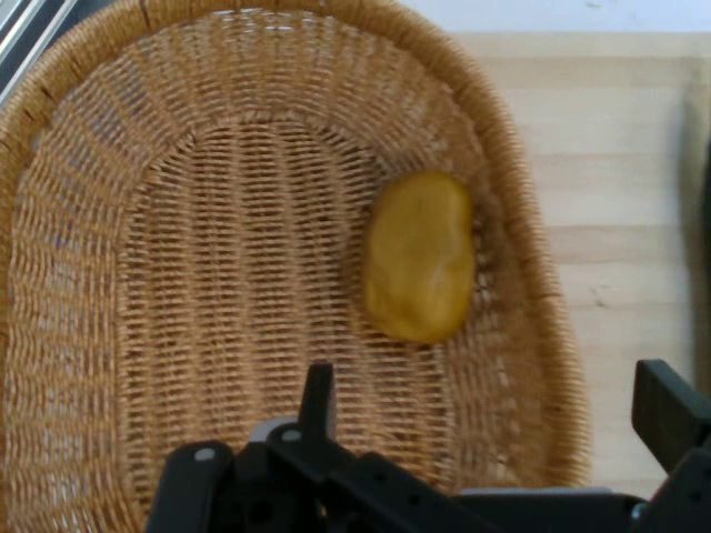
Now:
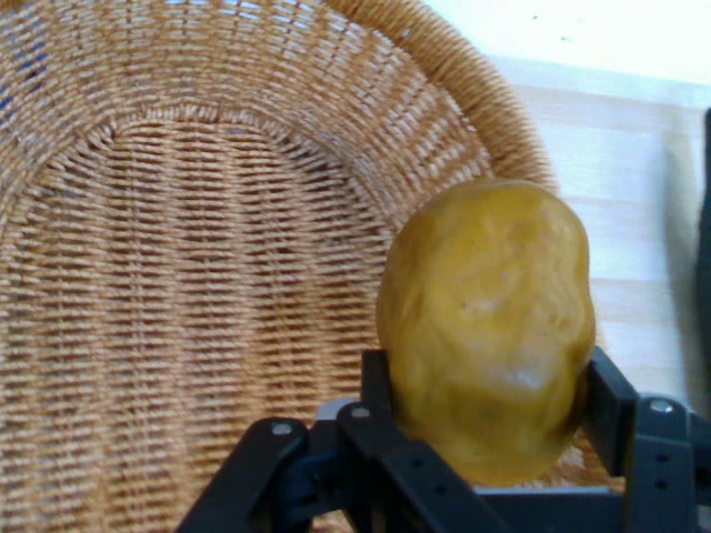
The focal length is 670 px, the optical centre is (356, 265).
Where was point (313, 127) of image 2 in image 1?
[346, 117]
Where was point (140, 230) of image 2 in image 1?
[215, 211]
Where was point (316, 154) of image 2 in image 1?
[349, 139]
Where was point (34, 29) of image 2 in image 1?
[129, 69]
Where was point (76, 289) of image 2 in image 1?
[172, 256]
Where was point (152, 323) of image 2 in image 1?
[226, 279]
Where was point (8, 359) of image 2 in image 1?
[128, 308]
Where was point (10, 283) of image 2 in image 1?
[128, 255]
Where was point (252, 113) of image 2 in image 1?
[298, 111]
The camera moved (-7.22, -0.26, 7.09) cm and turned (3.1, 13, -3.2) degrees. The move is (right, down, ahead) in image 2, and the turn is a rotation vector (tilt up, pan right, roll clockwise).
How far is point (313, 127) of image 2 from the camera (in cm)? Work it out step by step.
Same point in image 1: (346, 117)
Lens distortion: small
With the camera's turn undone = (346, 117) rotated by (-3.1, -13, 3.2) degrees = (199, 146)
Parallax in x = 199 − 313 = -114 px
Pixels from centre = 199 − 356 = -157 px
Depth = (focal length × move right − pixels from centre × move ahead) ÷ parallax = (670 × (-7.22) − (-157) × 7.09) ÷ (-114) = (-4837.4 − (-1113.13)) ÷ (-114) = -3724.27 ÷ (-114) = 32.7 cm
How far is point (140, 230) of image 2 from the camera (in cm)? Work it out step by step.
Same point in image 1: (215, 211)
Lens distortion: small
With the camera's turn undone = (215, 211) rotated by (-3.1, -13, 3.2) degrees = (49, 232)
Parallax in x = 49 − 140 = -91 px
Pixels from centre = 49 − 356 = -307 px
Depth = (focal length × move right − pixels from centre × move ahead) ÷ parallax = (670 × (-7.22) − (-307) × 7.09) ÷ (-91) = (-4837.4 − (-2176.63)) ÷ (-91) = -2660.77 ÷ (-91) = 29.2 cm
